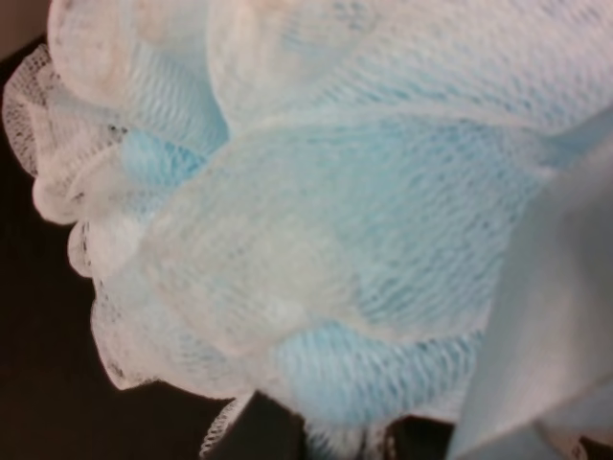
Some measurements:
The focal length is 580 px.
How far back from the lens is the surface at (44,436) in millimeters?
357
Compute the depth of the surface at (56,347) in camera coordinates. Report lengths in millimeters.
365
camera to the surface at (24,328) distance pls
Report lengths in millimeters.
368
Need depth of the surface at (26,356) from the camera. Report lengths in millimeters.
365
Find the depth of the surface at (134,411). Report lengths in millimeters.
356
What distance separates the surface at (84,438) from the surface at (24,328) in millimeters?
78
